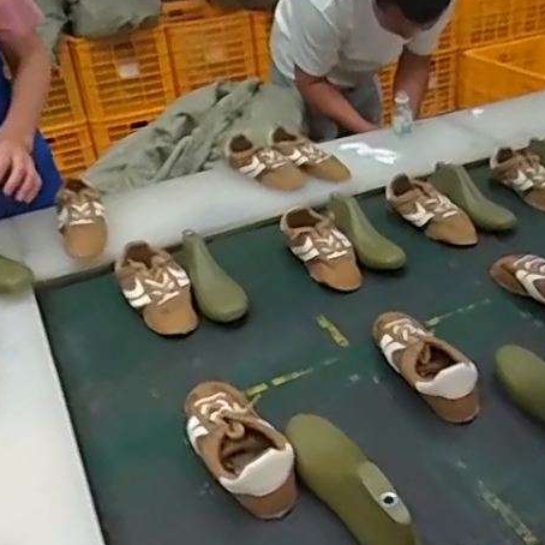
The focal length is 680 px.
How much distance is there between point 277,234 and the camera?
1.228 metres

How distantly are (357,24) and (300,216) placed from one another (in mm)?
763

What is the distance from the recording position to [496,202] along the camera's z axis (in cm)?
131.4

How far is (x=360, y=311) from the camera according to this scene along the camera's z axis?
1.052 m

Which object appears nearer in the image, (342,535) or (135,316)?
(342,535)

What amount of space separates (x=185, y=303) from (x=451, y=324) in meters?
0.416

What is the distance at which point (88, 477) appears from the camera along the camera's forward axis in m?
0.814

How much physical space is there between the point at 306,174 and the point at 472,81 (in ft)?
3.761

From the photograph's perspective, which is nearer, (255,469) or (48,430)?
(255,469)

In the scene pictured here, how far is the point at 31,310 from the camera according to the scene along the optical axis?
3.544ft

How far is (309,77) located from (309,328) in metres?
1.013

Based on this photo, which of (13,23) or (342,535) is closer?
(342,535)

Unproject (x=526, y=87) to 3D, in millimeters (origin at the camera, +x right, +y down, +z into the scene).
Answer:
(830, -607, 2129)

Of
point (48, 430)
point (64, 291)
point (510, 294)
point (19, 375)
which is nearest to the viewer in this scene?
point (48, 430)

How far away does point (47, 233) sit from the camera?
126.8 centimetres

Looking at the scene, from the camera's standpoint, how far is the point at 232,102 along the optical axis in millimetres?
1926

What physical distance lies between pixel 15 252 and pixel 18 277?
7.40 inches

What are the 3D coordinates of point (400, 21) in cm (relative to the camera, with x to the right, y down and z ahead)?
(28.6, -56.2, 147.4)

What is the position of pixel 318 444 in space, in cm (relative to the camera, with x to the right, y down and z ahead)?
(5.5, 19.8, 78.5)

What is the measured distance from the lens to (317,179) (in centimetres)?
137.3

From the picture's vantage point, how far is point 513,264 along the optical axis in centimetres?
105.7

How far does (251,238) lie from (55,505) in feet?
1.954

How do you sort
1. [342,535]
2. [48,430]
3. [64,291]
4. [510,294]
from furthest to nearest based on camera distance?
[64,291] → [510,294] → [48,430] → [342,535]
